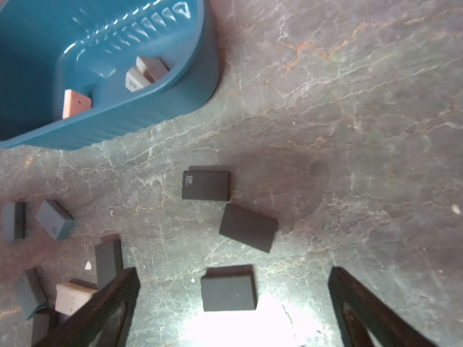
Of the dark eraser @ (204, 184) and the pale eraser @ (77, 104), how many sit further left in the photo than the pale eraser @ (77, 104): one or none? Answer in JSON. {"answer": "none"}
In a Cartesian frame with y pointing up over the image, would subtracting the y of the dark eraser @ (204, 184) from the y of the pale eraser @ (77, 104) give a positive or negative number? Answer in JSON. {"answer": "positive"}
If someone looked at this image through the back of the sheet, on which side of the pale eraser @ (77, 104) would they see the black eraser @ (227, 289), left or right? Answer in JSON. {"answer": "left"}
